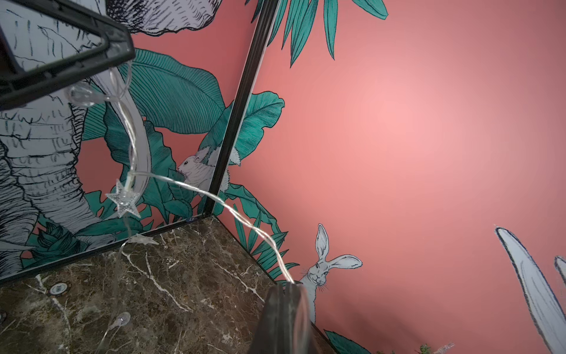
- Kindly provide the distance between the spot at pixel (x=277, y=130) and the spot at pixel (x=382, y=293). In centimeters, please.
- 57.0 cm.
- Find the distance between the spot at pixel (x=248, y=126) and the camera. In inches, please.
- 29.6 in.
